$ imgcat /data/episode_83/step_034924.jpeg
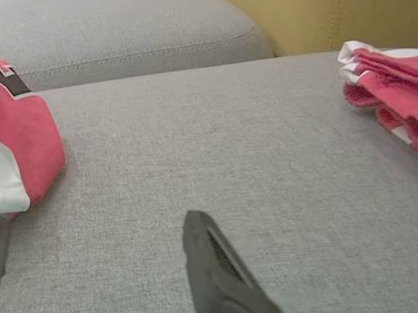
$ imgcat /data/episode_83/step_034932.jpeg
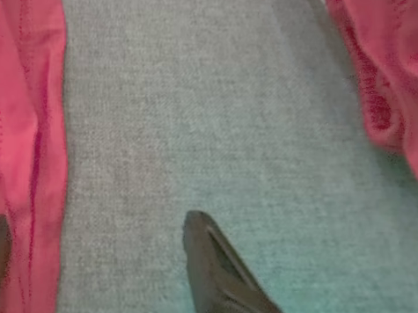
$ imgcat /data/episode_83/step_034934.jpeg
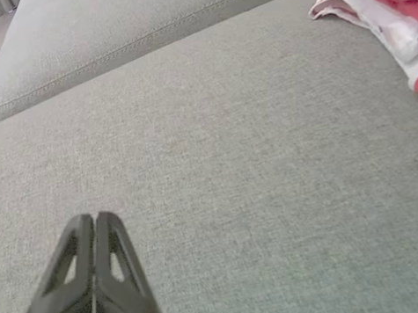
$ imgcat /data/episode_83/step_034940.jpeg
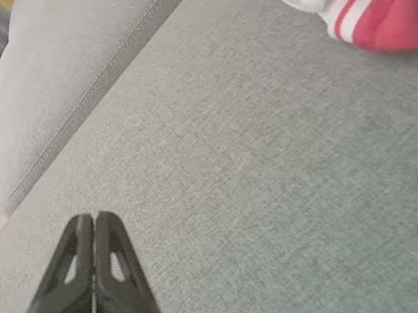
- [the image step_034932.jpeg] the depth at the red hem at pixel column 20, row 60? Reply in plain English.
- About 12.8 centimeters.
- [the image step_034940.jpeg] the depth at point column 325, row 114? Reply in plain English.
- It's 19.7 centimeters away.
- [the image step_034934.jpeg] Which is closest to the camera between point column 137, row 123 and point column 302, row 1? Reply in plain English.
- Point column 137, row 123, I think.
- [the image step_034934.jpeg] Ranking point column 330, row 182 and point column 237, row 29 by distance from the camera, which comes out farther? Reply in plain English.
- That would be point column 237, row 29.
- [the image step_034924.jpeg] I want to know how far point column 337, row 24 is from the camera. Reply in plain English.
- Close to 60.8 centimeters.
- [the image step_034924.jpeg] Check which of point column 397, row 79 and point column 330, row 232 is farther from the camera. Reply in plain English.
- Point column 397, row 79, it's more distant.
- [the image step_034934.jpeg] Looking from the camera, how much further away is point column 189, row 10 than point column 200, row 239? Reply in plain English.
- My estimate is 41.6 centimeters.
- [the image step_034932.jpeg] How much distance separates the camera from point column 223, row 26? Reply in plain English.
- 16.2 centimeters.
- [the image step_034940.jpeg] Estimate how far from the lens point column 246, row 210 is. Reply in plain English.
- The camera is 19.3 centimeters from point column 246, row 210.
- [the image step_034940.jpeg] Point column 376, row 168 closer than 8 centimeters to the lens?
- No.
